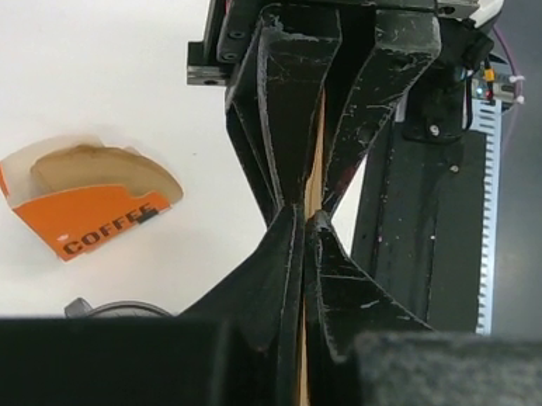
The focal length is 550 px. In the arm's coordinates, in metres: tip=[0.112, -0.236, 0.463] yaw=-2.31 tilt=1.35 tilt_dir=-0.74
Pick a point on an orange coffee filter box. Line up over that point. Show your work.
Orange coffee filter box: pixel (82, 191)
Spot straight below the gripper: (304, 378)
Error right in the picture ≈ -0.207 m
Error up in the picture ≈ 0.150 m
Picture right, in the arm's axes = (cos(yaw), sin(yaw)) = (cos(-2.31), sin(-2.31)) = (-0.674, -0.739)
Picture up, in the arm's axes = (-sin(yaw), cos(yaw)) = (0.739, -0.674)
Move = error right * picture right + error up * picture up = -0.207 * (-0.674, -0.739) + 0.150 * (0.739, -0.674) = (0.250, 0.052) m
Goal = tip + move = (0.112, -0.236) + (0.250, 0.052) = (0.362, -0.184) m
Distance to move = sqrt(0.250^2 + 0.052^2) = 0.255 m
Already lined up (within 0.02 m)? 0.255 >= 0.02, so no
